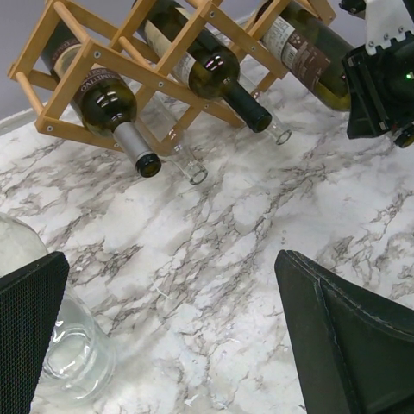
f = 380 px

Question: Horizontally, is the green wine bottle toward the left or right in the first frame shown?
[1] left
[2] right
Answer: 2

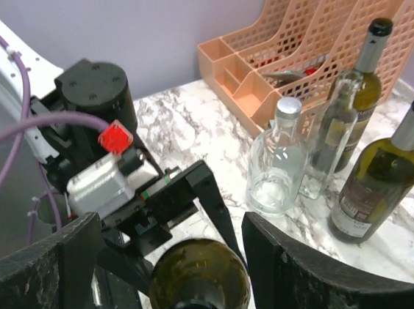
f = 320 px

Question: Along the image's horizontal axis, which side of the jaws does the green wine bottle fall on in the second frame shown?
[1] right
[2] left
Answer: 1

